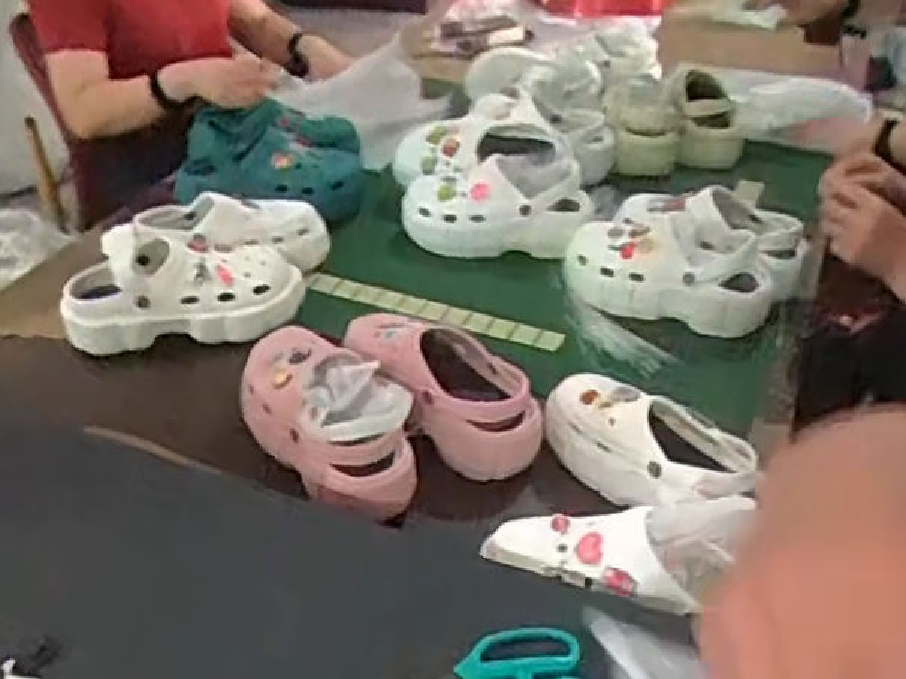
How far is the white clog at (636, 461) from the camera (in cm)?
89.5
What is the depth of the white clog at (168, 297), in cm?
111.7
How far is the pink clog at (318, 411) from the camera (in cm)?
91.9
